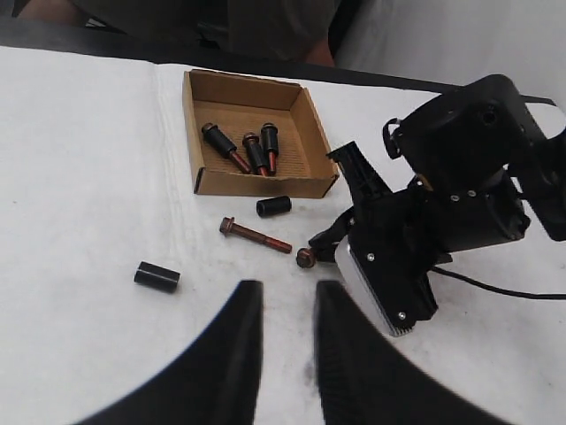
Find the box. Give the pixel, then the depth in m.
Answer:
[265,184], 0.447 m

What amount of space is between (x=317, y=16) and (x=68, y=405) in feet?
3.112

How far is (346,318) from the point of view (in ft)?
0.304

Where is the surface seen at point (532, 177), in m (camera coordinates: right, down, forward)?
(0.154, -0.010, 0.272)

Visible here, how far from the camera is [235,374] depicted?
7.3cm

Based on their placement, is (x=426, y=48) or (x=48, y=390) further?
(x=426, y=48)

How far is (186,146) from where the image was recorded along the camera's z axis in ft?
1.567

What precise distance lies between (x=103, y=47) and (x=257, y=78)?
0.192 meters

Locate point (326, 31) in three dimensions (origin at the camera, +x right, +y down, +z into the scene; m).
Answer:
(0.108, -0.409, 1.106)

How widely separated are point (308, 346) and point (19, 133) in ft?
1.094

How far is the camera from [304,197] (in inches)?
19.00

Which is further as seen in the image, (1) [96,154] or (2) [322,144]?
(2) [322,144]

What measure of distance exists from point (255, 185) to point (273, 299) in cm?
11.8

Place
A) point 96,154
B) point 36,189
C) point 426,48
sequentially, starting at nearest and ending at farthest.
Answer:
point 36,189 → point 96,154 → point 426,48

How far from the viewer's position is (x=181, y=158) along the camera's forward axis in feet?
1.521

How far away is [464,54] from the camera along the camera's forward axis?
110.3 centimetres

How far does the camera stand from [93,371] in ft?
1.020

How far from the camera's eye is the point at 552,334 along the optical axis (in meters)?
0.477
